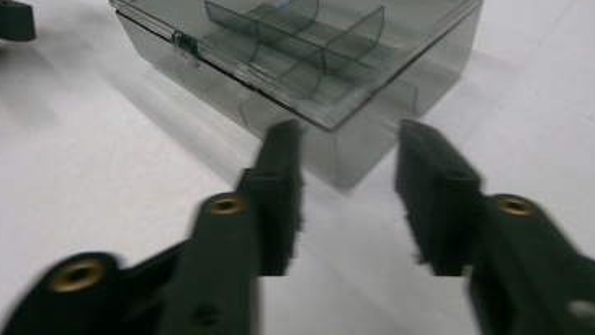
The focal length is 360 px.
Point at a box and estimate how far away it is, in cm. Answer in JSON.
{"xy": [316, 7], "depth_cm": 26.4}
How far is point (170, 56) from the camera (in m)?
0.199
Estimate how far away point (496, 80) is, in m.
0.206
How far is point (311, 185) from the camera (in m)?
0.167
